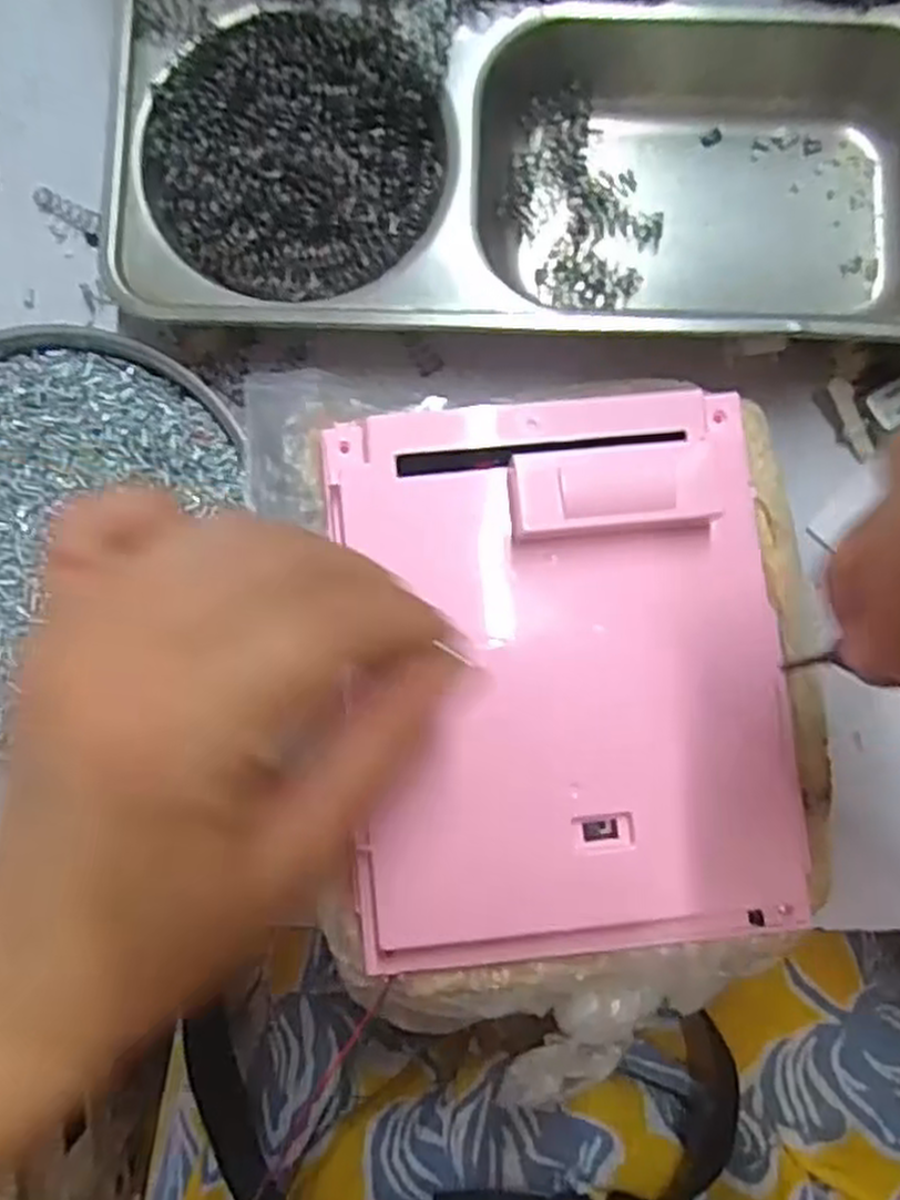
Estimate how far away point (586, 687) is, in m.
0.233
